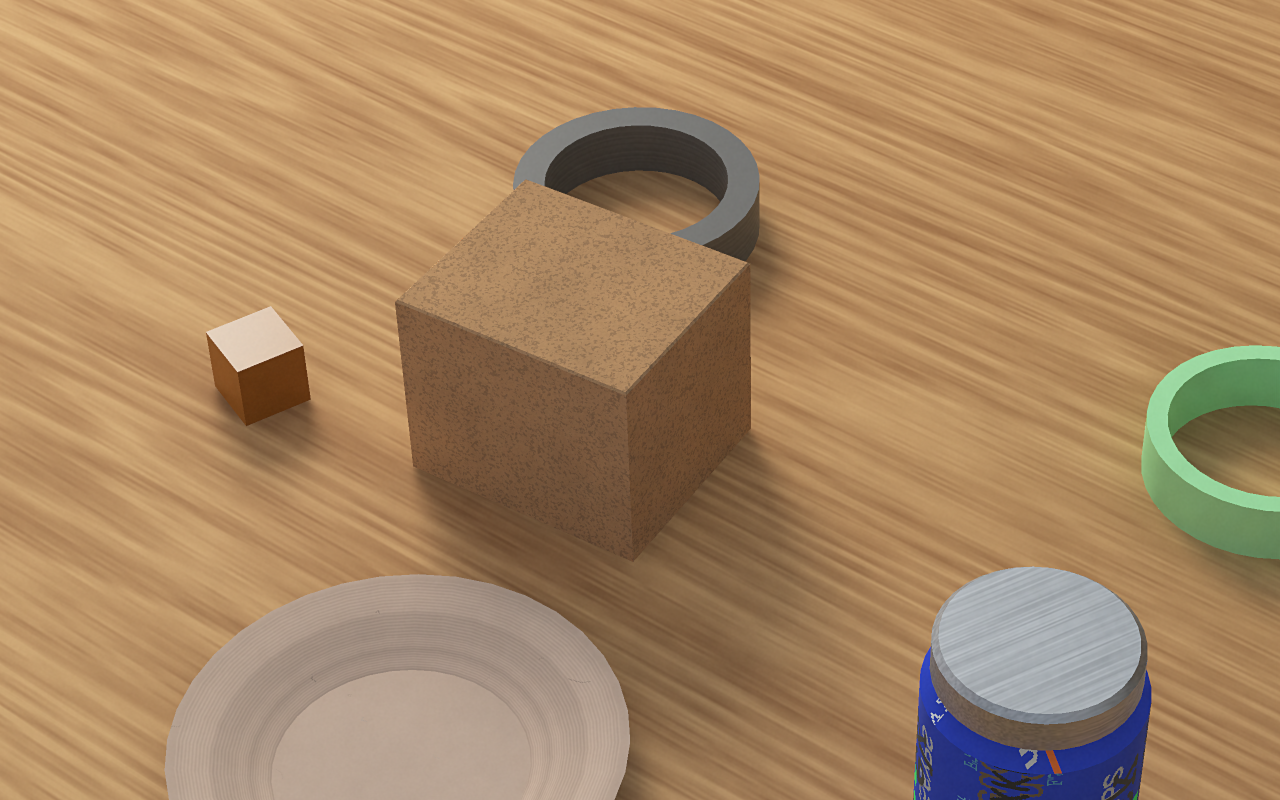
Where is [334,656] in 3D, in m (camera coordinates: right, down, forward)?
(-0.108, 0.090, 1.016)

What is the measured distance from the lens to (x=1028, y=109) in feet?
4.13

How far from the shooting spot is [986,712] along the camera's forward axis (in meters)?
0.80

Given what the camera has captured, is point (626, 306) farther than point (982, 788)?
Yes

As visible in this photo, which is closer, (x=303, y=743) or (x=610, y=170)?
(x=303, y=743)

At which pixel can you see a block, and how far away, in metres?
(258, 365), 1.106 metres

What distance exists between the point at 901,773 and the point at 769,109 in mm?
383

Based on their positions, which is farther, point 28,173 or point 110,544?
point 28,173

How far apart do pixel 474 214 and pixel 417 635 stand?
25.3cm

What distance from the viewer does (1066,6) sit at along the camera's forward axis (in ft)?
4.32

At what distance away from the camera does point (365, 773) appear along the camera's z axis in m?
0.98

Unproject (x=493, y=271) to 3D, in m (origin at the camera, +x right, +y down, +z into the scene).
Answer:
(-0.054, -0.047, 1.055)

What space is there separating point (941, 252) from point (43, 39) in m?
0.43

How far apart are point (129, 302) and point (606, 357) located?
0.26 metres

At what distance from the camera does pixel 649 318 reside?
40.66 inches

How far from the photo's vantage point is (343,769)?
38.72 inches

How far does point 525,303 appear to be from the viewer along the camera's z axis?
1.04 meters

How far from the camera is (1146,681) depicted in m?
0.83
